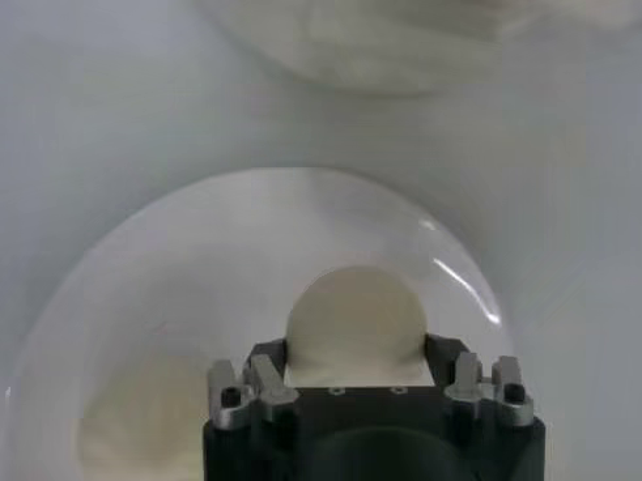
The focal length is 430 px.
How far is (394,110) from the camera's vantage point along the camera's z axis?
1.062 ft

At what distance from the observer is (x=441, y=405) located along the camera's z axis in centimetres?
15.1

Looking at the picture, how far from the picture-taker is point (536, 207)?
0.348 m

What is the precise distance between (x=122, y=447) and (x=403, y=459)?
216mm

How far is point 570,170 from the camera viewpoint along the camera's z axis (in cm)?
35.6

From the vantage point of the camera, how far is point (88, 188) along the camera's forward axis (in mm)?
276

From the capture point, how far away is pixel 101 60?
28.1 cm

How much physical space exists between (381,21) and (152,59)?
16.2cm

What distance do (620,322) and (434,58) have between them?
0.274m

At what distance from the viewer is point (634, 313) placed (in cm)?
36.5

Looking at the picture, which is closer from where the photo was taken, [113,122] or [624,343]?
[113,122]

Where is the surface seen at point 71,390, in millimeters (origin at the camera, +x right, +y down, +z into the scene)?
(-147, 88, 259)

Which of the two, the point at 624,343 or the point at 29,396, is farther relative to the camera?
the point at 624,343

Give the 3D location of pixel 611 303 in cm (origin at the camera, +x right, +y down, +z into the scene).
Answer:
(25.0, 5.5, 36.0)

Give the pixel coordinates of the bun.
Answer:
(357, 314)

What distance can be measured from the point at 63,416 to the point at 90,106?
0.619 feet

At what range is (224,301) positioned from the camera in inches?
11.24

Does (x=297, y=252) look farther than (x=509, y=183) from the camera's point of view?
No
